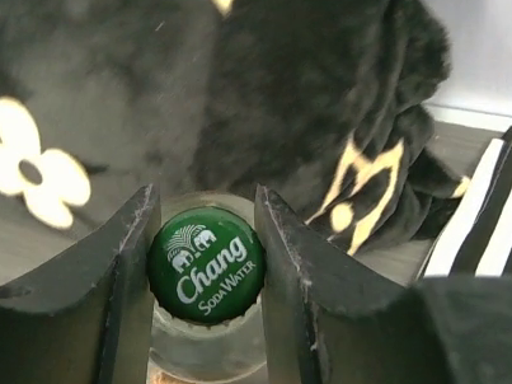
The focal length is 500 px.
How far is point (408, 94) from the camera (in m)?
0.39
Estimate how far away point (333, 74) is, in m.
0.32
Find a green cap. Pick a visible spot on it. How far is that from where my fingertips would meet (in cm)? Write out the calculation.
Where the fingertips would meet: pixel (206, 199), depth: about 14.9 cm
Green cap: pixel (205, 257), depth: about 10.6 cm
Forward = object depth - fingertip depth = 10.6 - 14.9 = -4.3 cm
Right of the fingertips: about 0.0 cm
Down from the fingertips: about 0.7 cm
Total distance = sqrt(forward^2 + right^2 + down^2) = sqrt((-4.3)^2 + 0.0^2 + 0.7^2) = 4.4 cm
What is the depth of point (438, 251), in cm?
44.4
